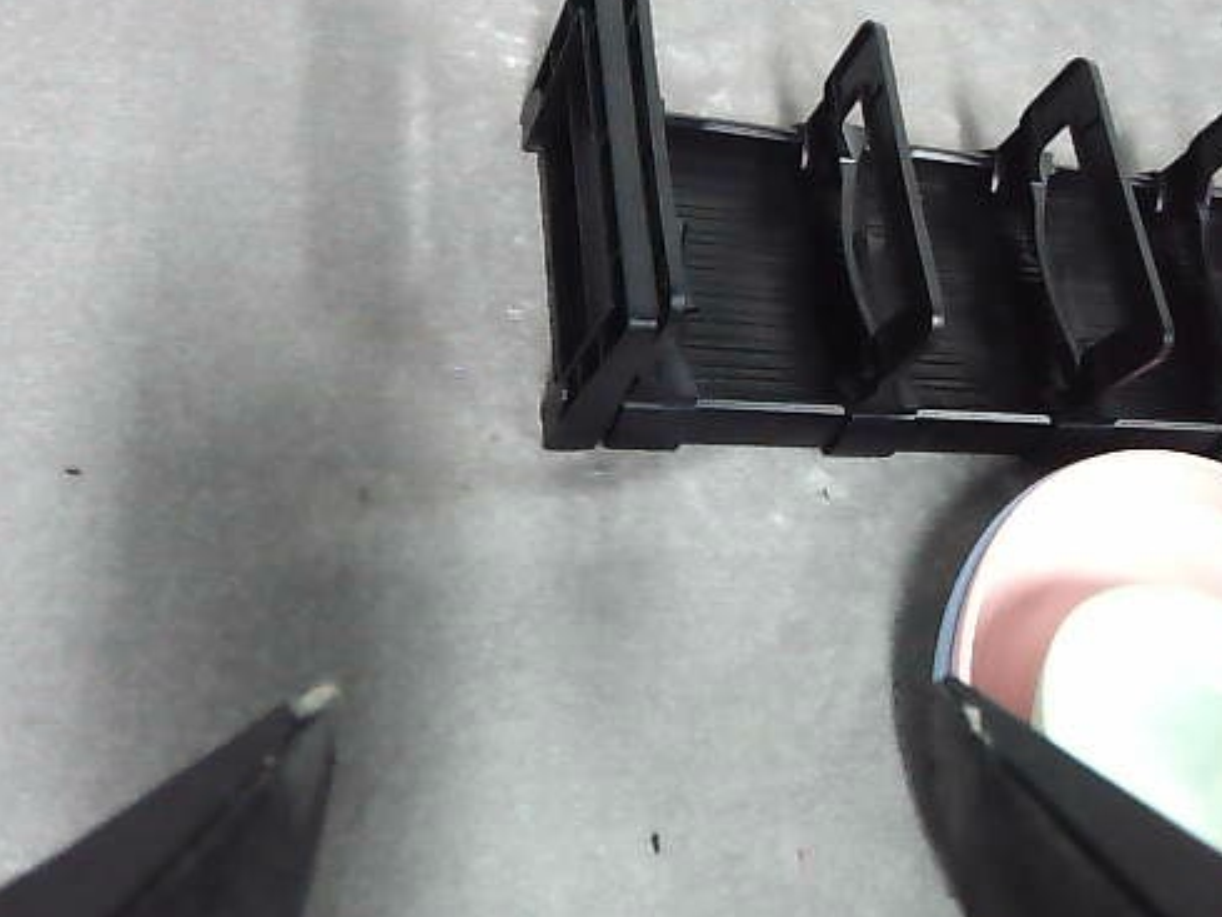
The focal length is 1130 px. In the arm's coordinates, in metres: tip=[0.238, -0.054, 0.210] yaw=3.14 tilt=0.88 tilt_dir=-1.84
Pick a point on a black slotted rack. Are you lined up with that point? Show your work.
Black slotted rack: at (988, 298)
Where the gripper would land, going straight down: (412, 905)
Gap right in the image ≈ 0.182 m
Gap up in the image ≈ 0.202 m
Image right, in the arm's axes = (cos(yaw), sin(yaw)) = (cos(3.14), sin(3.14)) = (-1.000, 0.002)
Image up, in the arm's axes = (-sin(yaw), cos(yaw)) = (-0.002, -1.000)
Move = gap right × image right + gap up × image up = 0.182 × (-1.000, 0.002) + 0.202 × (-0.002, -1.000) = (-0.182, -0.202) m
New position = tip + move = (0.238, -0.054) + (-0.182, -0.202) = (0.056, -0.256) m
Length of the move = √((-0.182)² + (-0.202)²) = 0.272 m
Lined up (within 0.02 m)? 0.272 ≥ 0.02, so no
